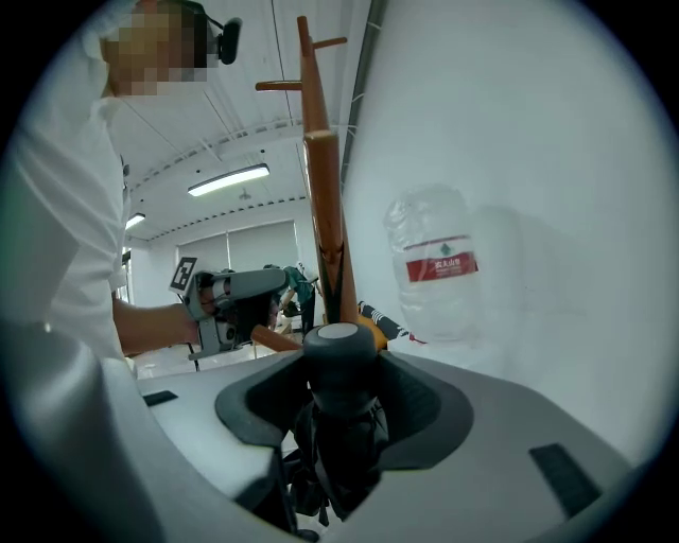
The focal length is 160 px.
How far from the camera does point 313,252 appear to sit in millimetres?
3526

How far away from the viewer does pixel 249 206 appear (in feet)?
10.525

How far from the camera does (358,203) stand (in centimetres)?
202.1

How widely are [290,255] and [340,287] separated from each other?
367.3 cm

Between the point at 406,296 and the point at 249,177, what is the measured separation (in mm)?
2286

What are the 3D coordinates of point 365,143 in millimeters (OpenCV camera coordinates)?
(242, -1273, 1328)

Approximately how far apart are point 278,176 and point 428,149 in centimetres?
260.6

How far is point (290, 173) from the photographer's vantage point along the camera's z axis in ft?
7.860

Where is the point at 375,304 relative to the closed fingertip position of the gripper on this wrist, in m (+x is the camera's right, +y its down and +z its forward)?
(0.421, 0.350, 1.798)

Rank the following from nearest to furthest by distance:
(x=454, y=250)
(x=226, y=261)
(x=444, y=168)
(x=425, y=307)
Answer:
(x=454, y=250) < (x=425, y=307) < (x=444, y=168) < (x=226, y=261)

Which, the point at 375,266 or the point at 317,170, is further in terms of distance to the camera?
the point at 375,266

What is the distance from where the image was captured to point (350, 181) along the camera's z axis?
223.6cm

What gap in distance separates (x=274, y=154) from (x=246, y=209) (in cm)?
193.7

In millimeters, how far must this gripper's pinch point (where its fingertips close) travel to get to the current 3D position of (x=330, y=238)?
82

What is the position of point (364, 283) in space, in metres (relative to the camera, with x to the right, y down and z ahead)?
(0.348, 0.176, 2.361)

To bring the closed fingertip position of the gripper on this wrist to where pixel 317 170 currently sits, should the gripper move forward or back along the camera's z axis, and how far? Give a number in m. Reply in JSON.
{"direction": "back", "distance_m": 0.022}

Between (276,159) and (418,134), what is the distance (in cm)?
216.4

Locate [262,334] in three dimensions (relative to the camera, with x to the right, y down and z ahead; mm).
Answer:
(-77, 62, 142)

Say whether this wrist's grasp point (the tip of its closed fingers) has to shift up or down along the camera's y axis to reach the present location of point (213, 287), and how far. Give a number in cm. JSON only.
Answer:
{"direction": "up", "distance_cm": 3.0}

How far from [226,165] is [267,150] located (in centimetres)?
69.0

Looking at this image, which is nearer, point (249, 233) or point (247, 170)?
point (247, 170)

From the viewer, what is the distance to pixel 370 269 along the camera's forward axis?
1916 millimetres

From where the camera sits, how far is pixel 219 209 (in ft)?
9.646

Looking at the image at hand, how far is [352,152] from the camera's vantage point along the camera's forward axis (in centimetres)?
182.4

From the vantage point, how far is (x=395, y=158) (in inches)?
34.70

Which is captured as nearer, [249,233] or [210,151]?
[210,151]

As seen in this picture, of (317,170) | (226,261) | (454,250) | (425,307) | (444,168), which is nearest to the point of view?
(317,170)
